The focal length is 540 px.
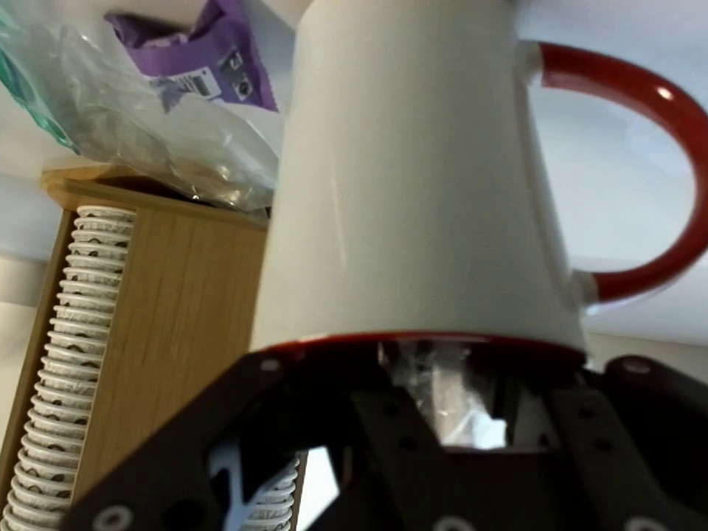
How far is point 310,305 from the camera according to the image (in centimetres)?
12.4

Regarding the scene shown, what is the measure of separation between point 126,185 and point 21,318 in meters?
1.081

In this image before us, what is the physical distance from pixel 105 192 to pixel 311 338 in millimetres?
289

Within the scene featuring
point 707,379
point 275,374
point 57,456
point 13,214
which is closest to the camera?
point 275,374

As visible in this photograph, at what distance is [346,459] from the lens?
10.9cm

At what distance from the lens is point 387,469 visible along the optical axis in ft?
0.265

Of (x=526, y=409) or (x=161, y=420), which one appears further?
(x=161, y=420)

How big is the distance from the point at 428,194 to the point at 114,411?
11.38 inches

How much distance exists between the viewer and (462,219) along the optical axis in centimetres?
12.5

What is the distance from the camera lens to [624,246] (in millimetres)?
416

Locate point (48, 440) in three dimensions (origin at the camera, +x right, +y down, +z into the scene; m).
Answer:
(-0.198, 0.114, 0.338)

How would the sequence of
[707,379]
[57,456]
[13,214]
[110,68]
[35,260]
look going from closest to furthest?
[110,68], [57,456], [13,214], [707,379], [35,260]

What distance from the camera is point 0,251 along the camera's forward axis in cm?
112.3

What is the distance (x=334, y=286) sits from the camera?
123 mm

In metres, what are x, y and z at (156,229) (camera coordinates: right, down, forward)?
(-0.134, -0.024, 0.358)

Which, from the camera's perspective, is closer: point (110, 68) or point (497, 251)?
point (497, 251)

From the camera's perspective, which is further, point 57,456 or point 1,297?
point 1,297

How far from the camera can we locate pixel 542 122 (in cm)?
24.2

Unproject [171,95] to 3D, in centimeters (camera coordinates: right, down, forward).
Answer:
(-7.2, -6.7, 20.9)

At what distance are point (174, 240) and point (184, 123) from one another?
0.152 metres

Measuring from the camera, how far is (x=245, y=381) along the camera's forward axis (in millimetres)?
111

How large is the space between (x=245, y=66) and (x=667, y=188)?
0.229m

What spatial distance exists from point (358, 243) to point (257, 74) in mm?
108
